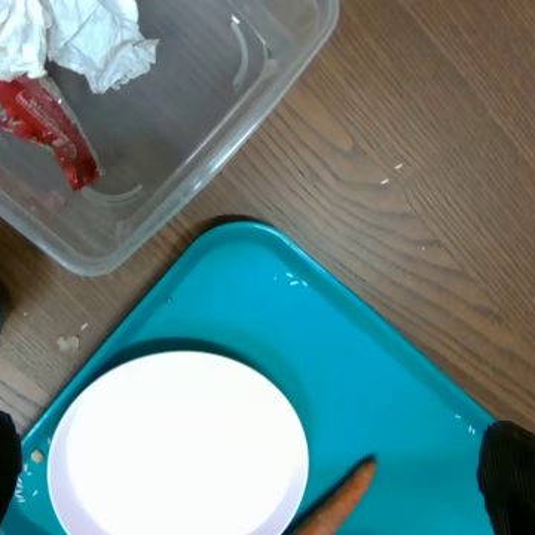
Knock the carrot into the red wrapper: which way does the red wrapper go on camera, left or right? left
For the quickest grab of the red wrapper, should the gripper parked at the right or left edge of the picture be used? left
Is the plate seen at [179, 454] less or more of a hazard to an arm working on the right side of the view than to one on the left? less
